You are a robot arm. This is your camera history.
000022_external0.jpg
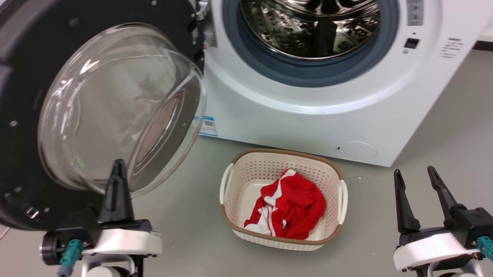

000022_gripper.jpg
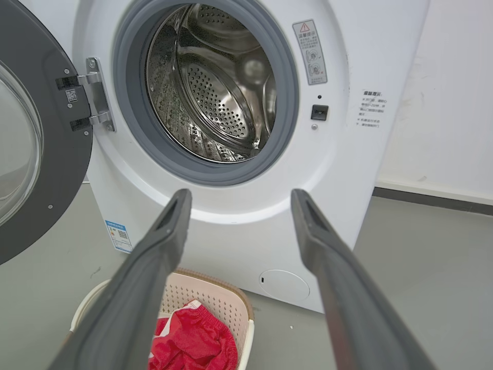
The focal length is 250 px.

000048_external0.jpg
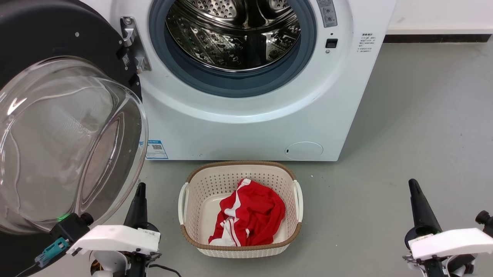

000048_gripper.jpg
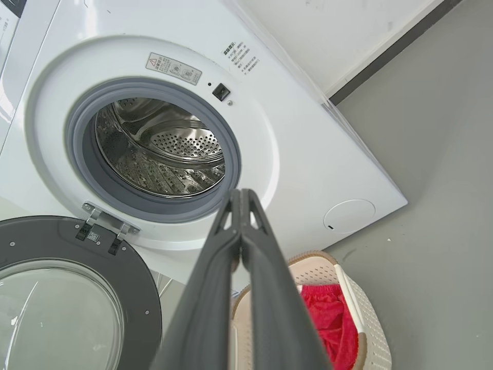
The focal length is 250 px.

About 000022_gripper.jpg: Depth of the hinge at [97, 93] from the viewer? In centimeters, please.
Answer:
46.8 centimeters
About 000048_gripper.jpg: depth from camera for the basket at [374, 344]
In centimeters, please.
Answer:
39.9 centimeters
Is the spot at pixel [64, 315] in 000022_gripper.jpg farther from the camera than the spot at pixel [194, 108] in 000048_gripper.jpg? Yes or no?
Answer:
yes
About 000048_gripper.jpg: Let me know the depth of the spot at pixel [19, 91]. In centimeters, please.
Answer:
39.0 centimeters
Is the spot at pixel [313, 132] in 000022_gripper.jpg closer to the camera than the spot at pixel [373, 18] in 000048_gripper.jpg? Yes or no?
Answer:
yes
